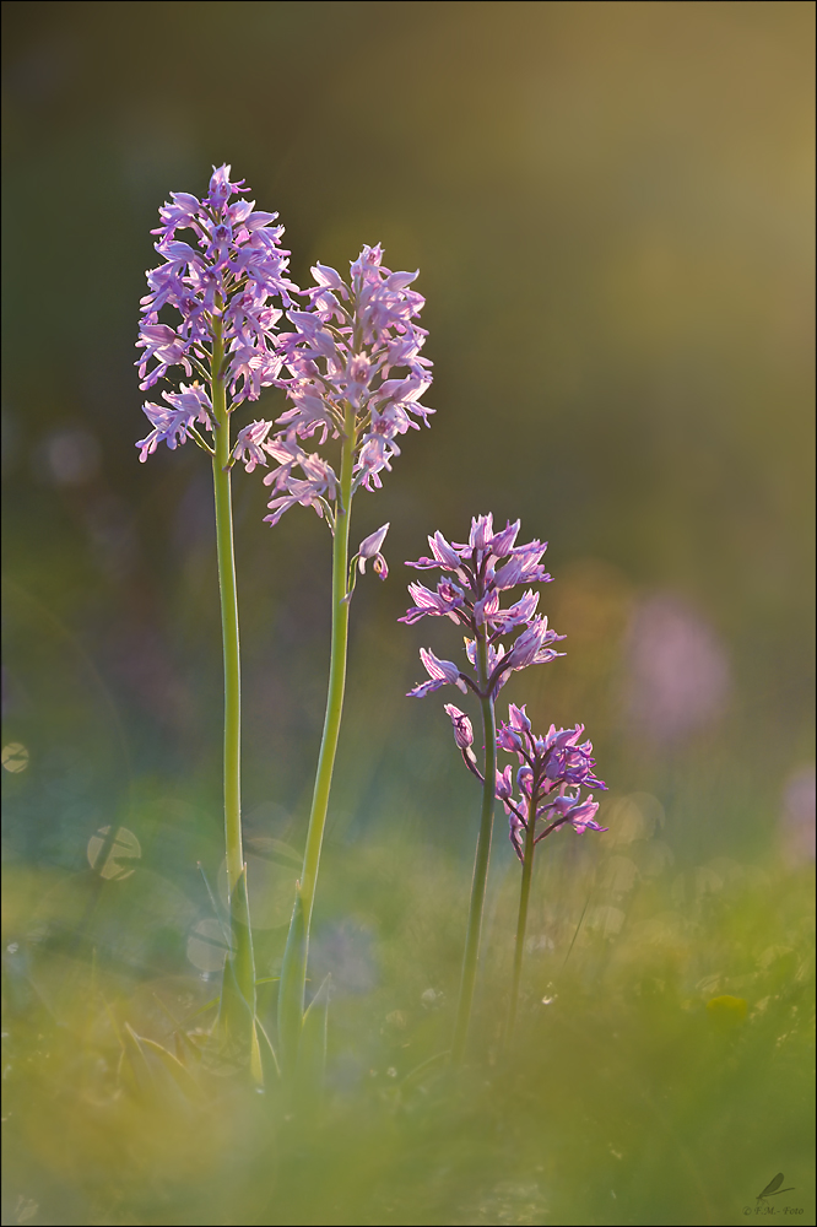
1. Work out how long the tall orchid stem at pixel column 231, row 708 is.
213 mm
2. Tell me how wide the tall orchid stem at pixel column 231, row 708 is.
4 mm
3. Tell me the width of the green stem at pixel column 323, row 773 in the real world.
4 mm
